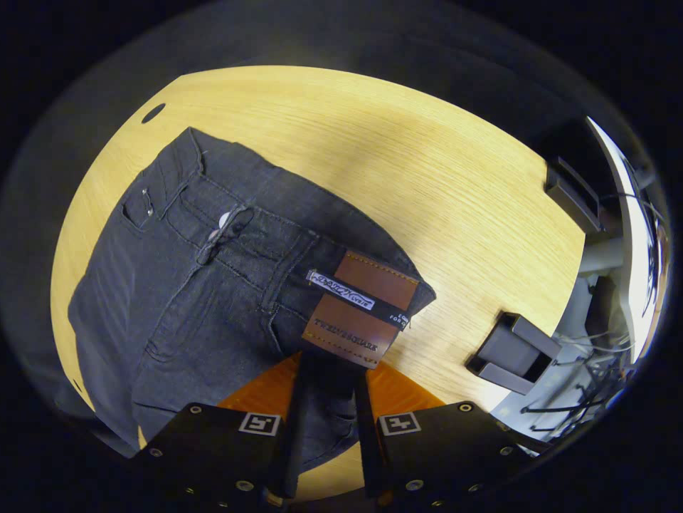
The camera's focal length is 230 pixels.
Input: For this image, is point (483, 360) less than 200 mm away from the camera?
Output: Yes.
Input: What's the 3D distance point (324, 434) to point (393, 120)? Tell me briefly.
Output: The distance is about 287 mm.
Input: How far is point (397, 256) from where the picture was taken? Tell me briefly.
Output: Around 143 mm.
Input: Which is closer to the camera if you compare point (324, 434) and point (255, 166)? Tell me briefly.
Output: The closer one is point (324, 434).
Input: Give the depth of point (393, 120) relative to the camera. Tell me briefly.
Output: Point (393, 120) sits about 163 mm away.
